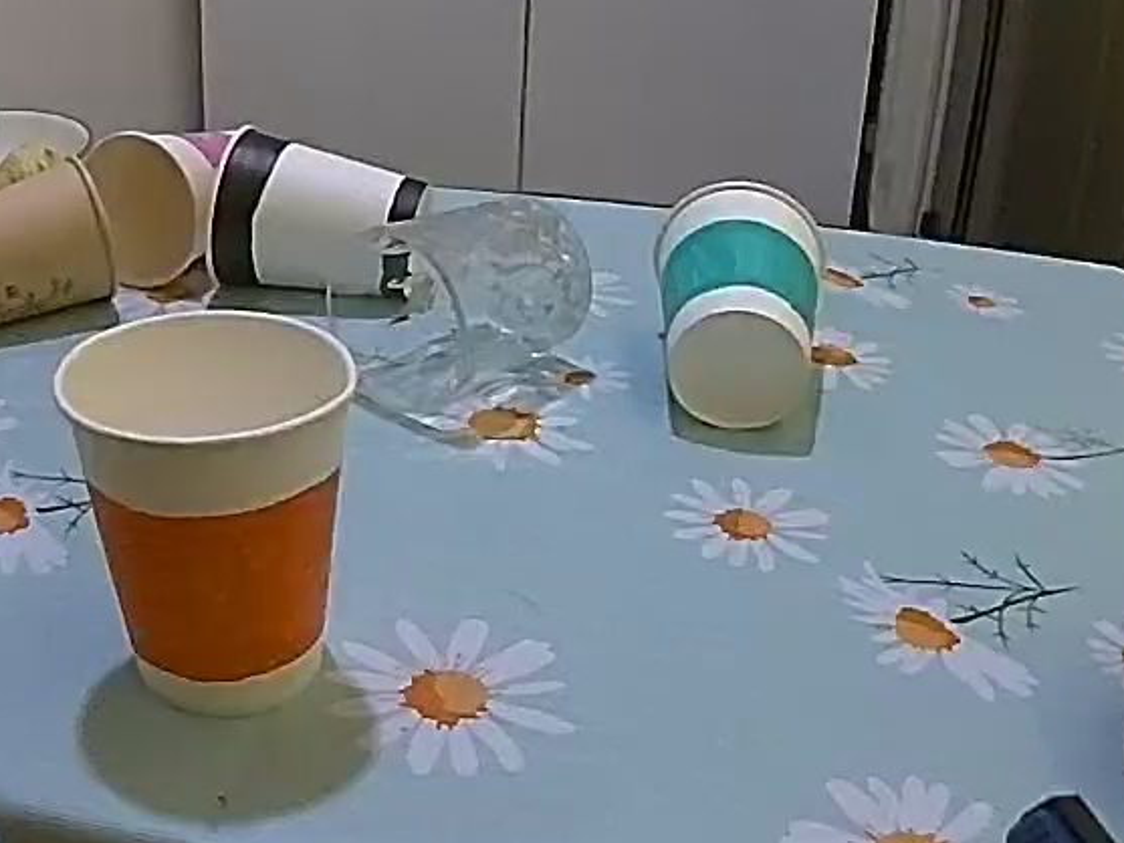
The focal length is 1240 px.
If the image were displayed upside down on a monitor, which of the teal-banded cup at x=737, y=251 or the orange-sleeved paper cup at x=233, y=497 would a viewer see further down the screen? the teal-banded cup
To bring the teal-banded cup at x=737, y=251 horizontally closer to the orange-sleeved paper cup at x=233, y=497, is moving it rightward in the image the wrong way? yes
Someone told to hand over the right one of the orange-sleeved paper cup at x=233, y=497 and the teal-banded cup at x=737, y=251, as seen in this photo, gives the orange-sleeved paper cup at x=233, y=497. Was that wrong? yes
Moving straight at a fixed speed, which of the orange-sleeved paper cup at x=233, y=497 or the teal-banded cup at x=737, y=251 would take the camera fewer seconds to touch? the orange-sleeved paper cup
